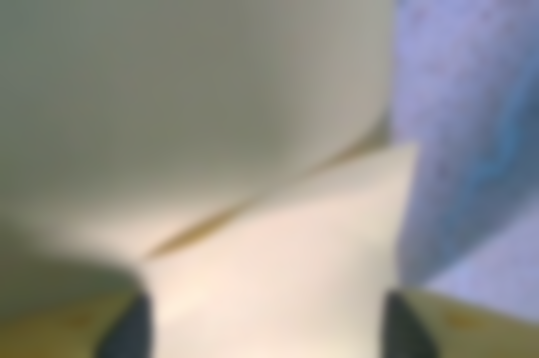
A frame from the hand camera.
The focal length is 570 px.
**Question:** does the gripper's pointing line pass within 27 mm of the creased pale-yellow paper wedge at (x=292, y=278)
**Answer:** Yes.

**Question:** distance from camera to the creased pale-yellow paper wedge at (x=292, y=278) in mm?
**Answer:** The range from the camera to the creased pale-yellow paper wedge at (x=292, y=278) is 118 mm.

